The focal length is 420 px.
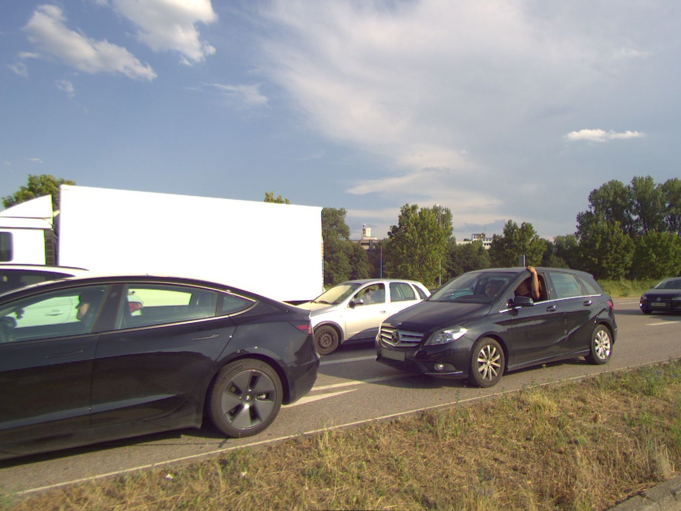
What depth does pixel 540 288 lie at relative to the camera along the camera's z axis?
20.9 feet

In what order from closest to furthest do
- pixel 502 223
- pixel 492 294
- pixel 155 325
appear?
pixel 155 325 < pixel 492 294 < pixel 502 223

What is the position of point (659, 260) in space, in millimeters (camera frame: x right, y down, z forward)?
(48588, 701, 62022)

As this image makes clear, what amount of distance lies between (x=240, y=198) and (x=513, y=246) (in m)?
45.3

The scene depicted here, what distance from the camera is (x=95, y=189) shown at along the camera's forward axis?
30.6 ft

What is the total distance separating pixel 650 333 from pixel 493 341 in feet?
22.7

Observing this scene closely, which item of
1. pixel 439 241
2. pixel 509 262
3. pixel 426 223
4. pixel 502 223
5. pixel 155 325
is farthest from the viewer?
pixel 502 223

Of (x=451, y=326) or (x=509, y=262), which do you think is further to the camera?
(x=509, y=262)

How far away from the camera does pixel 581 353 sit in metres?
6.68

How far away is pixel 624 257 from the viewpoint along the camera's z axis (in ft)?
174

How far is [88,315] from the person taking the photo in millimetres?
3579

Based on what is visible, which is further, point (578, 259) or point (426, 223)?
point (578, 259)

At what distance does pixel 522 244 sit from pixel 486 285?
4318 cm

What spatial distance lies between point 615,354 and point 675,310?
12.0 metres

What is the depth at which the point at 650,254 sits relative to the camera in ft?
197

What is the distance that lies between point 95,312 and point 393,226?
39.6m

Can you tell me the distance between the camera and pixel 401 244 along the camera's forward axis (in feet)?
145

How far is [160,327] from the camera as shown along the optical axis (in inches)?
196

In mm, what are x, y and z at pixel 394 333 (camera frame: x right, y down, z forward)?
(743, 1010, 5639)

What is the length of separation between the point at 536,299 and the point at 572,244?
58.6 m

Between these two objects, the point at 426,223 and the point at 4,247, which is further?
the point at 426,223

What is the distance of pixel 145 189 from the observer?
980cm

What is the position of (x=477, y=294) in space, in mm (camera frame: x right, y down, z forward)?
(2427, 663, 7315)
